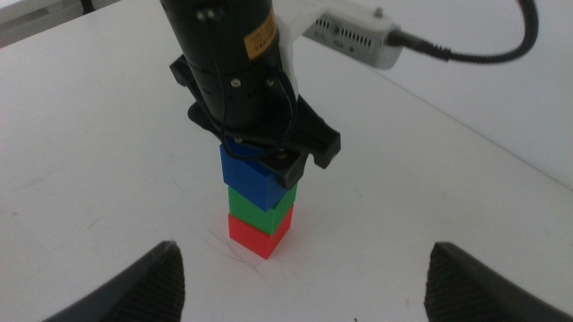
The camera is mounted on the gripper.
quick check: the blue cube located at 255,180 left or right of the tool tip
Left
how far ahead along the gripper direction is the blue cube located at 255,180
In centimetres, please.
20.4 cm
